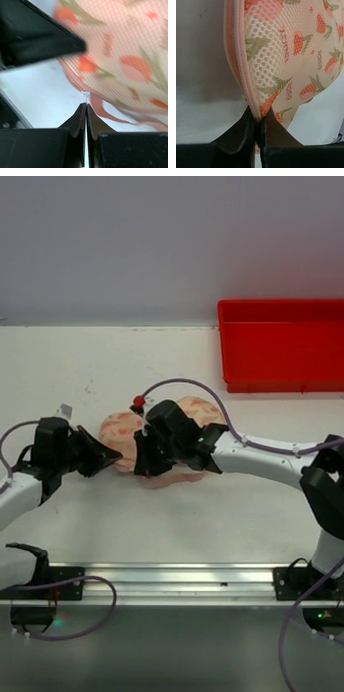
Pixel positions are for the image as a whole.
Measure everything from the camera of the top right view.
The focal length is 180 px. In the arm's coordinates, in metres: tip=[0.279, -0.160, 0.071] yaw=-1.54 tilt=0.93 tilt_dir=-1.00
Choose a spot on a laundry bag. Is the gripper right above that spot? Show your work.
Laundry bag: pixel (293, 32)
Where the gripper would land: (218, 82)
Gap right in the image: about 0.018 m
Gap up in the image: about 0.058 m
Image right, in the arm's axes = (cos(yaw), sin(yaw)) = (cos(-1.54), sin(-1.54)) = (0.031, -1.000)
Image up, in the arm's axes = (-sin(yaw), cos(yaw)) = (1.000, 0.031)
Move = gap right * image right + gap up * image up = 0.018 * (0.031, -1.000) + 0.058 * (1.000, 0.031) = (0.059, -0.016) m
New position = tip + move = (0.279, -0.160) + (0.059, -0.016) = (0.338, -0.176) m
Length of the move = sqrt(0.059^2 + (-0.016)^2) = 0.061 m
Lined up (within 0.02 m)? 0.061 >= 0.02, so no
